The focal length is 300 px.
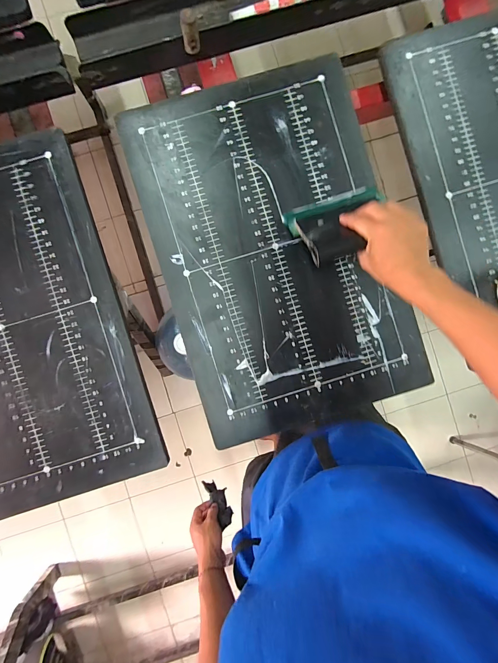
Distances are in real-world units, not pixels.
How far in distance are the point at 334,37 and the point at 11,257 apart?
175.6 cm

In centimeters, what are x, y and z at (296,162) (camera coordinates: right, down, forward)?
(8.2, -29.2, 52.1)

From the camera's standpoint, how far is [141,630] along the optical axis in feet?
4.67

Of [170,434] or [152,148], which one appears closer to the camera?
[152,148]

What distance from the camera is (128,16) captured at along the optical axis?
521 mm

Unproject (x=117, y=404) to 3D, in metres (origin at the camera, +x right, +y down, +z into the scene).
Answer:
(-0.222, 0.123, 0.511)

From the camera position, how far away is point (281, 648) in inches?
9.79

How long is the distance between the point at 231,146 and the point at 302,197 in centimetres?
14.9

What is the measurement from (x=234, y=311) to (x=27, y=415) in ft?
1.29

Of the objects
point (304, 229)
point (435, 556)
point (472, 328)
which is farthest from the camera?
point (304, 229)

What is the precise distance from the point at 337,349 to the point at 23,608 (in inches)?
67.02

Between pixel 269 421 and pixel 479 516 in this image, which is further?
pixel 269 421

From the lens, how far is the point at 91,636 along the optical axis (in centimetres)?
141.1

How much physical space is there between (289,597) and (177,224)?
20.42 inches

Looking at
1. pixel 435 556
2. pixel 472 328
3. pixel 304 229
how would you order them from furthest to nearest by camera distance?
pixel 304 229 > pixel 472 328 > pixel 435 556

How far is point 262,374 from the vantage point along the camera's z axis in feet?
1.71

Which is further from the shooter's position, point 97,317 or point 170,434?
point 170,434

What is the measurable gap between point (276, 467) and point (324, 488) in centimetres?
18.7

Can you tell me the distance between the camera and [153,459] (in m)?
0.51

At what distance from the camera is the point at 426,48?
52.9 cm

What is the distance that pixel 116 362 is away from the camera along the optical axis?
508 millimetres

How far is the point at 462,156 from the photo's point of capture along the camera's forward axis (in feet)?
1.75

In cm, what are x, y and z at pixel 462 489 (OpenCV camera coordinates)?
(20.5, 15.1, 28.9)
